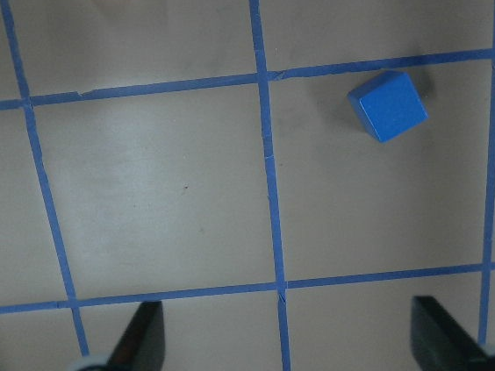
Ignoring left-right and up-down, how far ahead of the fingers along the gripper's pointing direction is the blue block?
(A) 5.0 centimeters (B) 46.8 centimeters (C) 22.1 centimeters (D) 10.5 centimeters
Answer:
C
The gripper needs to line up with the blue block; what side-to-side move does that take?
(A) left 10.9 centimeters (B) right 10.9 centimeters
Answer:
B
